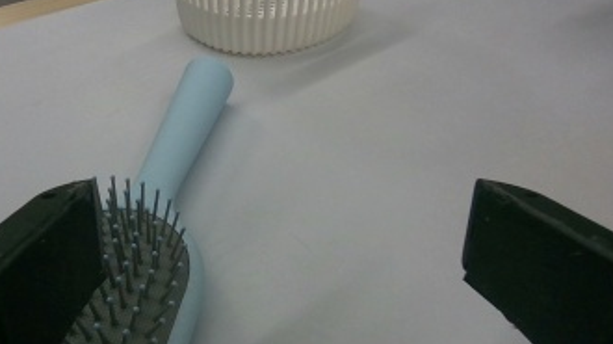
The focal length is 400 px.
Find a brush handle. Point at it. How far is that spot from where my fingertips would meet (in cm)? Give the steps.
Where the fingertips would meet: at (285, 194), depth ≈ 11.4 cm
Brush handle: at (205, 86), depth ≈ 23.3 cm
Forward = object depth - fingertip depth = 23.3 - 11.4 = 11.9 cm
Right of the fingertips ≈ -3.6 cm
Down from the fingertips ≈ -5.4 cm
Total distance = √(forward² + right² + down²) = √(11.9² + (-3.6)² + (-5.4)²) = 13.6 cm
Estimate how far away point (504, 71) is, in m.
0.291
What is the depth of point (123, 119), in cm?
24.0
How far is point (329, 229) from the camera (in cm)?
18.8
